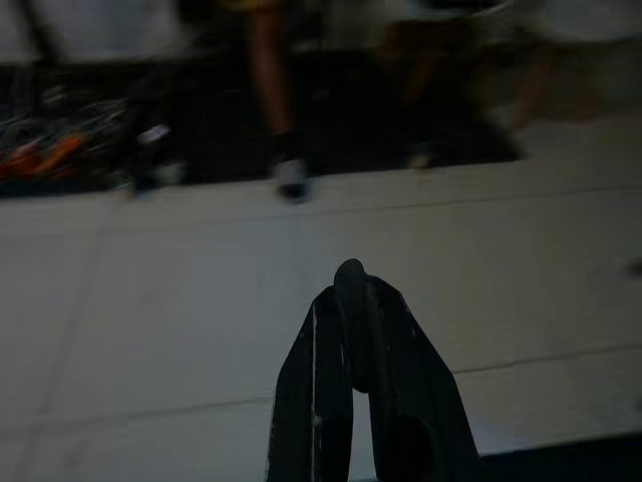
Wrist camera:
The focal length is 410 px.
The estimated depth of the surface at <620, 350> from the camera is 92.1 cm.
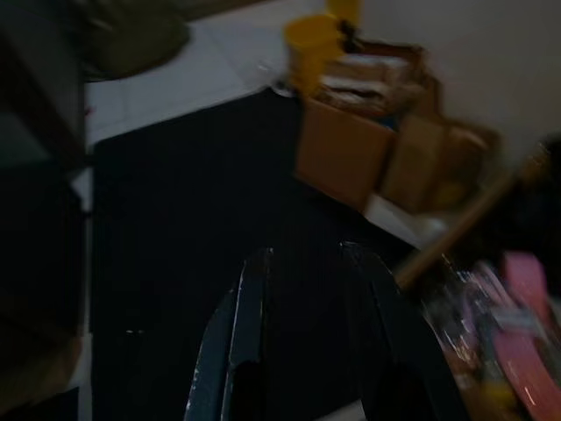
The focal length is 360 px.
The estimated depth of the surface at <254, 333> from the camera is 7.3 cm.
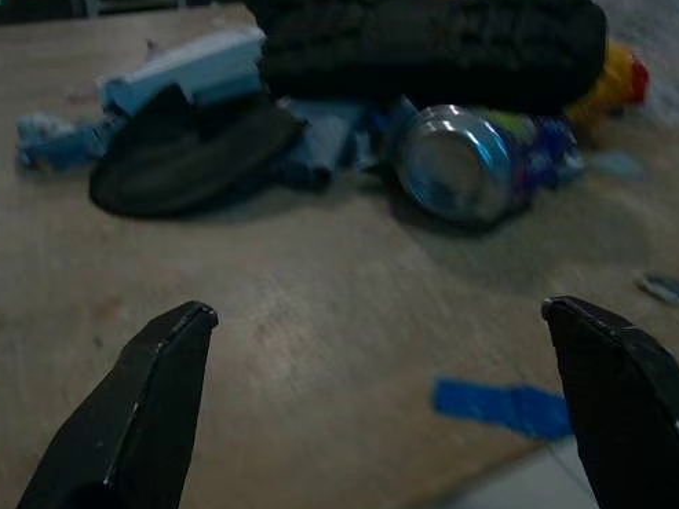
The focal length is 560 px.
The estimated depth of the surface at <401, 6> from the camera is 31.3 cm.
